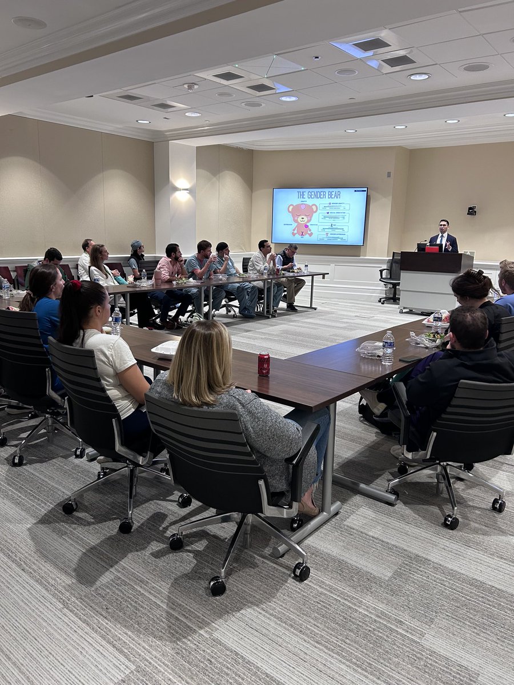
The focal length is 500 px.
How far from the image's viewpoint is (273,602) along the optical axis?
2082 mm

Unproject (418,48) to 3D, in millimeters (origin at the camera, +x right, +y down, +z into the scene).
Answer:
(1703, -3096, 5270)

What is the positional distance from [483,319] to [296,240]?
10159 millimetres

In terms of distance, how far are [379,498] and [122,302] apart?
5.35m

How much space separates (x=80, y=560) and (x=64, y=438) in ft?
4.82

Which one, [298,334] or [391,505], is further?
[298,334]

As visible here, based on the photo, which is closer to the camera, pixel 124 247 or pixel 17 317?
pixel 17 317

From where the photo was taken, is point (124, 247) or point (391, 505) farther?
point (124, 247)

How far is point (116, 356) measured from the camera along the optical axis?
8.09 ft

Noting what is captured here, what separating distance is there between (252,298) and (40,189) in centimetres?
410

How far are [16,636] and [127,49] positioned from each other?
4842 mm

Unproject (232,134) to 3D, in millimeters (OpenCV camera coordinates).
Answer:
(-463, -3882, 9344)

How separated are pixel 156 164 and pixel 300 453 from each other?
969 cm

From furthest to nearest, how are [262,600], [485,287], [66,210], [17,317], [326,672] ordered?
[66,210] → [485,287] → [17,317] → [262,600] → [326,672]

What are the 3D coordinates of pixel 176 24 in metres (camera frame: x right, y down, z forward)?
(-0.70, -2.74, 4.32)

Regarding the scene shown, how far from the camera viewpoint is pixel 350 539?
2527mm

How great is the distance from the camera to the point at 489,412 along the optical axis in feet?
8.00

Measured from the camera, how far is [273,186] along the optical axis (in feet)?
40.9

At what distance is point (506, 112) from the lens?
7801mm

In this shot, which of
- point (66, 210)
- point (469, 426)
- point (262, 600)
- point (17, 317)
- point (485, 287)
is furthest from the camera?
point (66, 210)

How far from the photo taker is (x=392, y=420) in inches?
116

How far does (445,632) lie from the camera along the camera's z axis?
1.95m

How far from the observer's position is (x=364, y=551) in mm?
2436
